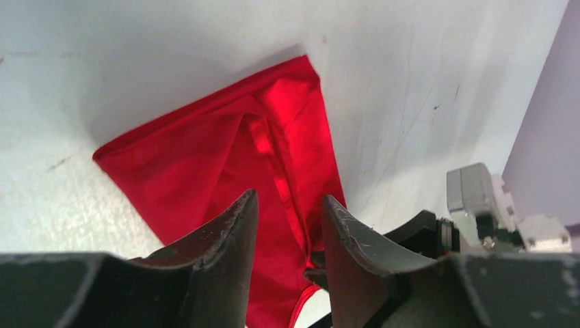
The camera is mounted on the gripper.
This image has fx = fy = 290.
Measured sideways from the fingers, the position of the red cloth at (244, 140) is 0.031 metres to the left.
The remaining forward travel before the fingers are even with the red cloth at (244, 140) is 0.061 metres.
